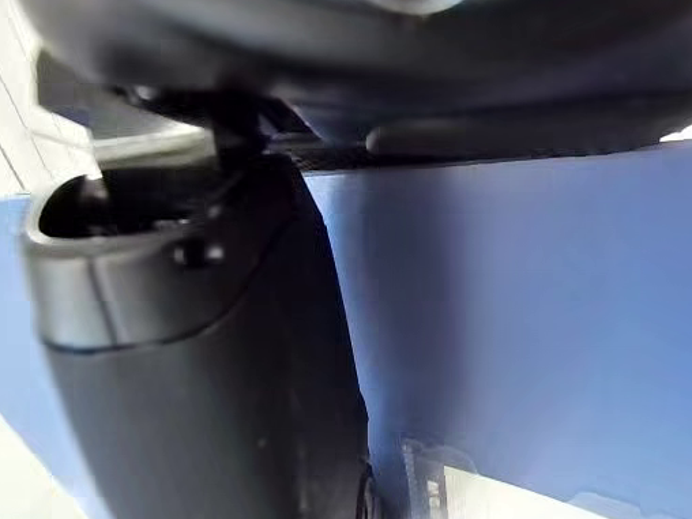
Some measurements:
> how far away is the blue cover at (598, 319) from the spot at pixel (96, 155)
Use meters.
My estimate is 0.072m.
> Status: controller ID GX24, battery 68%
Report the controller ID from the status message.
GX24
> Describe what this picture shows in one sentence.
A blurry close-up shows dark grey and black machine parts, including a thick rounded one with an open top, in front of a broad, flat blue surface.
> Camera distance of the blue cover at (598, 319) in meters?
That's 0.064m.
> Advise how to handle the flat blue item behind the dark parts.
Hold it gently by an edge.
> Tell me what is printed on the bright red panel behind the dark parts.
The panel is blue, not red.
